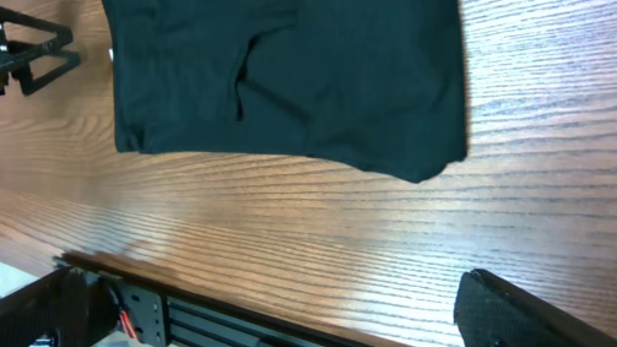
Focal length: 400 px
Q: Exercise: find the lateral displacement from the fingertips to the black fabric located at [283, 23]. (in centimetres)
A: right by 0.9 centimetres
Q: How much do I need to move up or down, in my own frame, to center the gripper on the black fabric (centimetres)?
A: up by 2.4 centimetres
Q: What's the remaining forward stroke to the black fabric (centimetres)?
A: about 27.5 centimetres
